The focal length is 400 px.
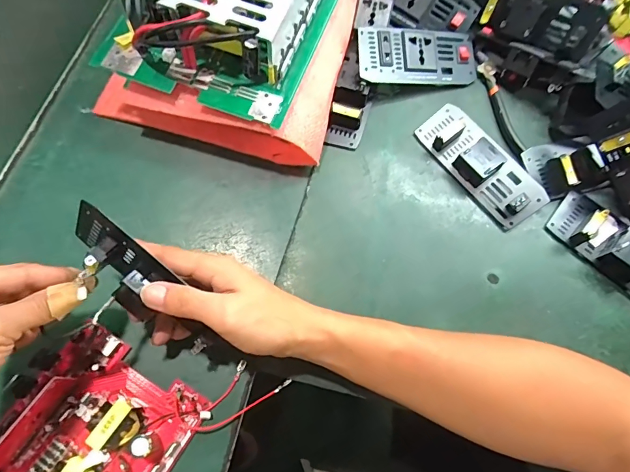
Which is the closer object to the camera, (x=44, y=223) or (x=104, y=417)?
(x=104, y=417)

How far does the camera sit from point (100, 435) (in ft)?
0.928

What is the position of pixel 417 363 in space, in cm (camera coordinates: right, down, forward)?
(7.3, 9.1, 28.2)

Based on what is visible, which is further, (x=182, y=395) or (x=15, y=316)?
(x=182, y=395)

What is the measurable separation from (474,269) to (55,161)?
42.1 centimetres

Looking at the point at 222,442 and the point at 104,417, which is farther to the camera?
the point at 222,442

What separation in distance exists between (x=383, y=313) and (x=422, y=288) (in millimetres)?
43

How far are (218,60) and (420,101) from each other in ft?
0.726

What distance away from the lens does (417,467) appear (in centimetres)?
51.1

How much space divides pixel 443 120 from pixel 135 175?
1.051 feet

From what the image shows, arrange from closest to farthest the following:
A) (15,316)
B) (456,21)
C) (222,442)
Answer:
(15,316), (222,442), (456,21)

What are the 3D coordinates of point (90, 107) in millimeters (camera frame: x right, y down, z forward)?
(-232, -132, 410)

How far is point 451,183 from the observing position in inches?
16.02

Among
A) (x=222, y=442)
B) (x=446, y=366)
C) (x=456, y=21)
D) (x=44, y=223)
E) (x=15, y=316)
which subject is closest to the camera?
(x=15, y=316)

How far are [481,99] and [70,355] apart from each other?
0.473 m

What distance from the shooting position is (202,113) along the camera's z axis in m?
0.365

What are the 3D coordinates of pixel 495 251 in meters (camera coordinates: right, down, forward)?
(0.174, 0.015, 0.381)

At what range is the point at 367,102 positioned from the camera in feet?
1.399

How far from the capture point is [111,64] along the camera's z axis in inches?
14.18

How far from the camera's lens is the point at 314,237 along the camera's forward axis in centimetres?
37.9

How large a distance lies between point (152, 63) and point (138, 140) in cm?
7.9

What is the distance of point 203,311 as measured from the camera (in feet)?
0.855

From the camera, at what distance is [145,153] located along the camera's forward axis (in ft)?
1.320
